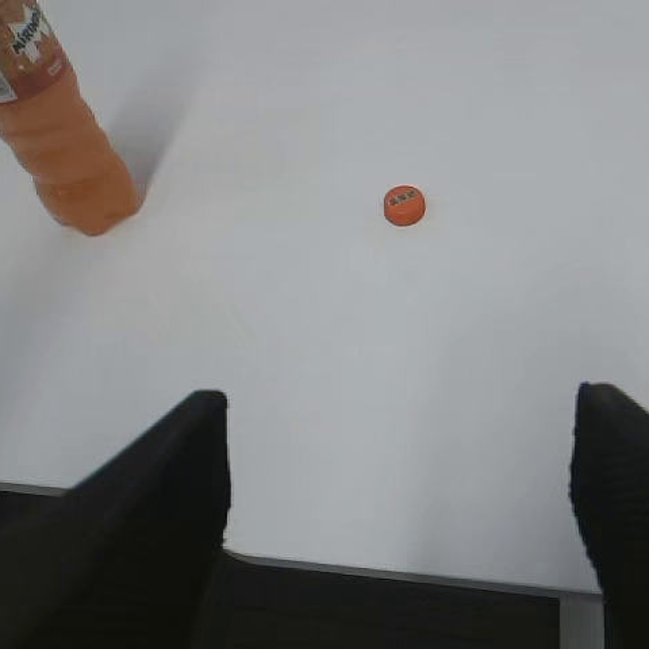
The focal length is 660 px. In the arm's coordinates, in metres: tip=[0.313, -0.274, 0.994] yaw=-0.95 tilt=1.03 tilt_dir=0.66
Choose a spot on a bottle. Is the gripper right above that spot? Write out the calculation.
Bottle: at (26, 91)
Spot straight below the gripper: (425, 635)
Error right in the picture ≈ -0.216 m
Error up in the picture ≈ 0.270 m
Picture right, in the arm's axes = (cos(yaw), sin(yaw)) = (cos(-0.95), sin(-0.95)) = (0.582, -0.813)
Picture up, in the arm's axes = (-sin(yaw), cos(yaw)) = (0.813, 0.582)
Move = error right * picture right + error up * picture up = -0.216 * (0.582, -0.813) + 0.270 * (0.813, 0.582) = (0.094, 0.333) m
Target = tip + move = (0.313, -0.274) + (0.094, 0.333) = (0.407, 0.059) m
Distance to move = sqrt(0.094^2 + 0.333^2) = 0.346 m
Lined up (within 0.02 m)? 0.346 >= 0.02, so no
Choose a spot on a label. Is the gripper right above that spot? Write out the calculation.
Label: at (20, 60)
Spot straight below the gripper: (425, 635)
Error right in the picture ≈ -0.212 m
Error up in the picture ≈ 0.274 m
Picture right, in the arm's axes = (cos(yaw), sin(yaw)) = (cos(-0.95), sin(-0.95)) = (0.582, -0.813)
Picture up, in the arm's axes = (-sin(yaw), cos(yaw)) = (0.813, 0.582)
Move = error right * picture right + error up * picture up = -0.212 * (0.582, -0.813) + 0.274 * (0.813, 0.582) = (0.099, 0.332) m
Target = tip + move = (0.313, -0.274) + (0.099, 0.332) = (0.412, 0.058) m
Distance to move = sqrt(0.099^2 + 0.332^2) = 0.346 m
Lined up (within 0.02 m)? 0.346 >= 0.02, so no
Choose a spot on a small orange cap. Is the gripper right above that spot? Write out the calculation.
Small orange cap: at (404, 202)
Spot straight below the gripper: (425, 635)
Error right in the picture ≈ -0.005 m
Error up in the picture ≈ 0.267 m
Picture right, in the arm's axes = (cos(yaw), sin(yaw)) = (cos(-0.95), sin(-0.95)) = (0.582, -0.813)
Picture up, in the arm's axes = (-sin(yaw), cos(yaw)) = (0.813, 0.582)
Move = error right * picture right + error up * picture up = -0.005 * (0.582, -0.813) + 0.267 * (0.813, 0.582) = (0.214, 0.159) m
Target = tip + move = (0.313, -0.274) + (0.214, 0.159) = (0.527, -0.115) m
Distance to move = sqrt(0.214^2 + 0.159^2) = 0.267 m
Lined up (within 0.02 m)? 0.267 >= 0.02, so no
